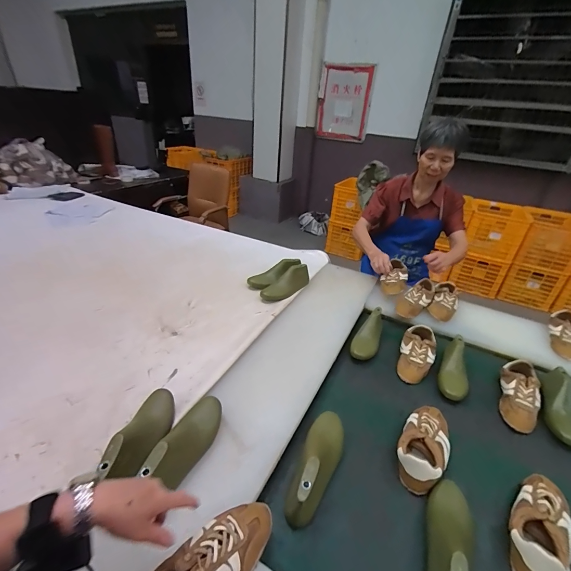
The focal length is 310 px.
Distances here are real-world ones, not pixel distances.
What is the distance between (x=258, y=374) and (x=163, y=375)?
0.24 meters

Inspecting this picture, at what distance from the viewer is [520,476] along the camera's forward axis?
682mm

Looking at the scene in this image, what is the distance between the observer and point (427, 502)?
0.61m

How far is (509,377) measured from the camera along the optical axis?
877mm

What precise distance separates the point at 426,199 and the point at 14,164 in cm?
240.0

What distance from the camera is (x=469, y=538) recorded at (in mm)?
520

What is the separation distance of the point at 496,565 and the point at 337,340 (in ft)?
1.89

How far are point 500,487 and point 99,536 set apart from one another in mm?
774

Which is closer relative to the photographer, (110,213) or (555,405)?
(555,405)

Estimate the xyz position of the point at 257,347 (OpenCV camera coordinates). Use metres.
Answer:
(-0.081, 0.177, 0.883)

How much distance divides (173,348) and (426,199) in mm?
1291

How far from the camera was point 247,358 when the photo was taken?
0.84m

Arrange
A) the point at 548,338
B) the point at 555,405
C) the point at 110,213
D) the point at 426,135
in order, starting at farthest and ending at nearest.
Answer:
the point at 110,213, the point at 426,135, the point at 548,338, the point at 555,405

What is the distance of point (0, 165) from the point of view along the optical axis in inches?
71.49

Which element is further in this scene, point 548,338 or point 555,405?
point 548,338

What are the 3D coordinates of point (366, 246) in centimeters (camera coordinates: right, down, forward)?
(36.1, -17.4, 136.7)

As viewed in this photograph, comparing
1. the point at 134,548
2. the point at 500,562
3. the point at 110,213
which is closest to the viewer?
the point at 134,548

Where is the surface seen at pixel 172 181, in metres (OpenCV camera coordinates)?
(-0.969, -0.888, 2.638)

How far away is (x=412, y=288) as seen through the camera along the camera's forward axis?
1155mm

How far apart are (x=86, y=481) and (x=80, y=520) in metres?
0.04

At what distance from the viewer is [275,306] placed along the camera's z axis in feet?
3.61

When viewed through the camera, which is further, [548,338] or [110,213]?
[110,213]

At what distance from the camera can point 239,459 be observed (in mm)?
616
